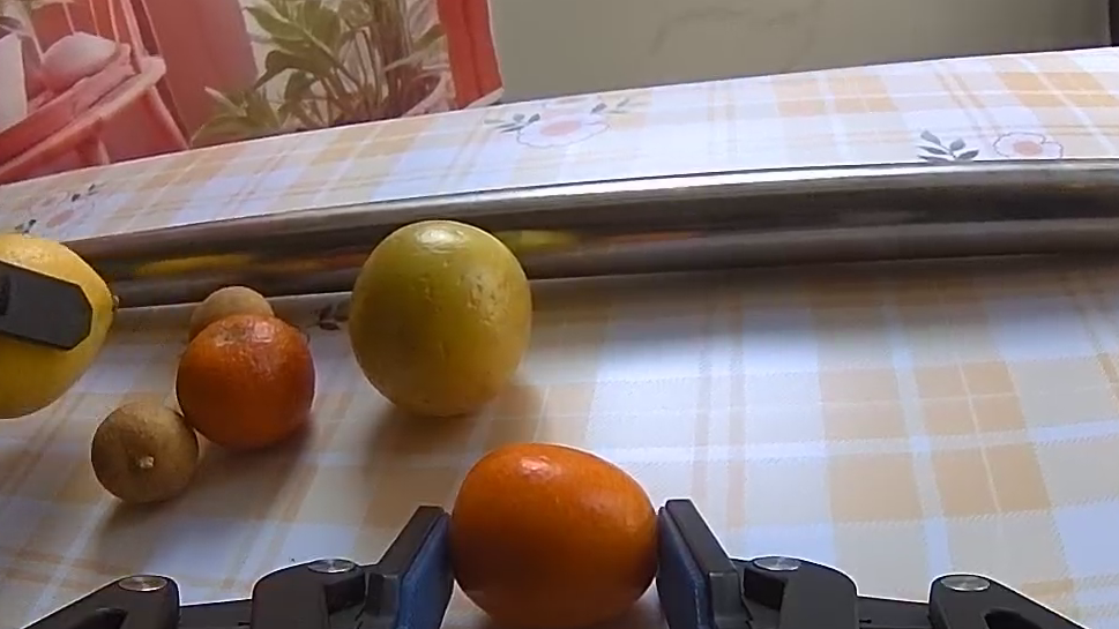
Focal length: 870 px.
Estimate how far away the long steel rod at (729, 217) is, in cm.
23.8
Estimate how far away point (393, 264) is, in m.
0.201
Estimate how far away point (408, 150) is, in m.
0.367
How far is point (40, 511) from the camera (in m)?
0.213
